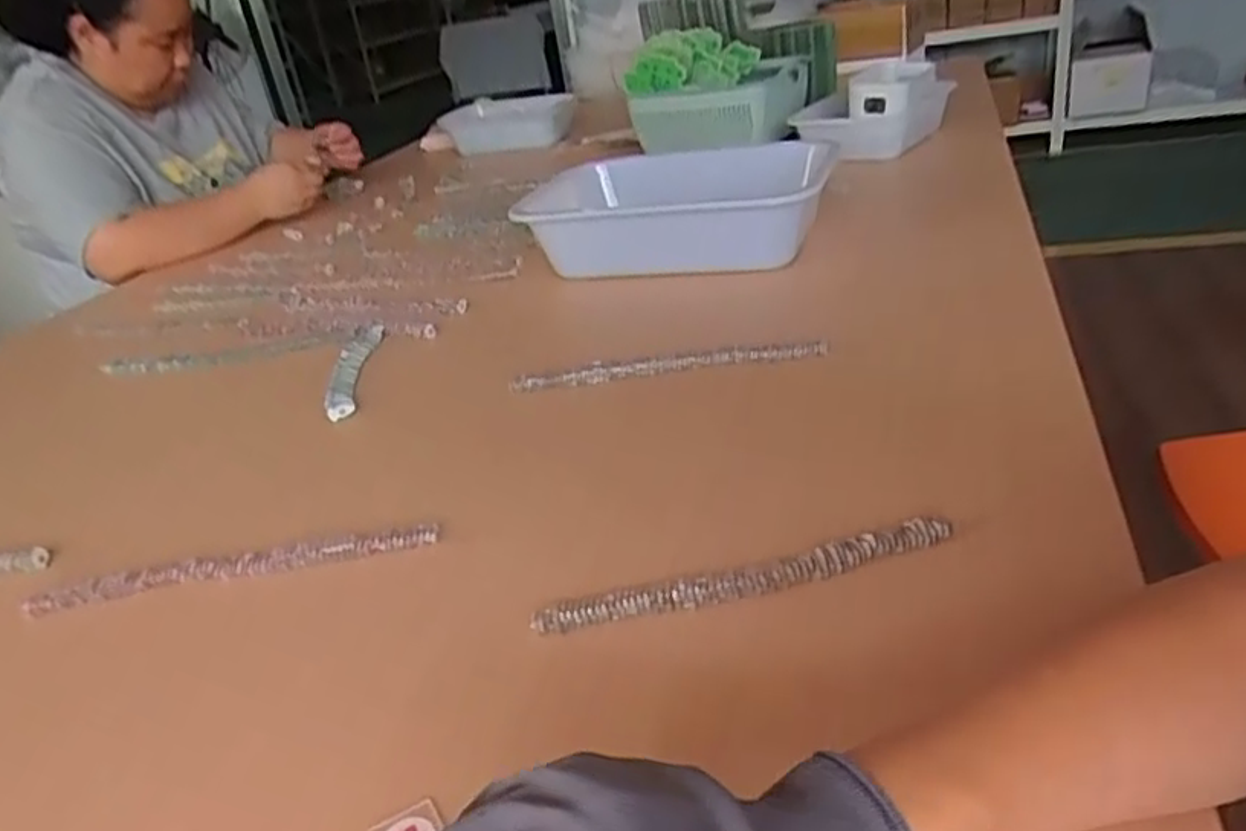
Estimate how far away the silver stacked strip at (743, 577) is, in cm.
48.7
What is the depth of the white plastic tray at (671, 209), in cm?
101.2
